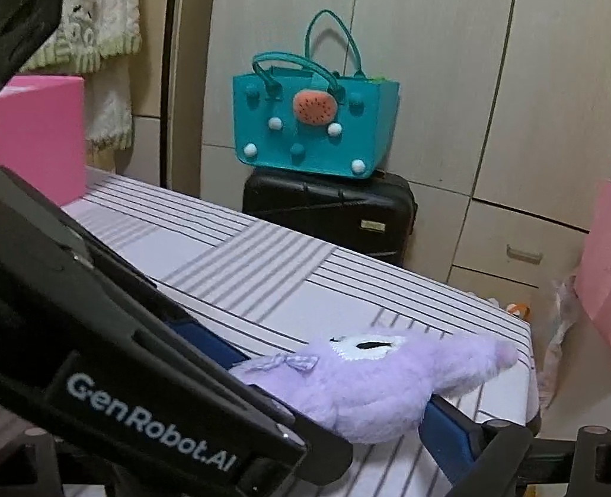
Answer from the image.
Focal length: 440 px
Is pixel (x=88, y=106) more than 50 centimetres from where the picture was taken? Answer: yes
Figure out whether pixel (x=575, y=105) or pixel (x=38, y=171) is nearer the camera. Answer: Pixel (x=38, y=171) is closer to the camera.
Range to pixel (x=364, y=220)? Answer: 87.3 centimetres or so.
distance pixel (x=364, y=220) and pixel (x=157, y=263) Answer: Approximately 62.8 centimetres.
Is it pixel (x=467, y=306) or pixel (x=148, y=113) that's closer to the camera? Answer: The closer one is pixel (x=467, y=306).
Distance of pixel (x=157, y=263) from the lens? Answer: Roughly 28.7 centimetres from the viewpoint.
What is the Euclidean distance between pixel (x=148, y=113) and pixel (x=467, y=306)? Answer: It's about 122.9 centimetres.
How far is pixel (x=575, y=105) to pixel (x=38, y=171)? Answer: roughly 103.9 centimetres
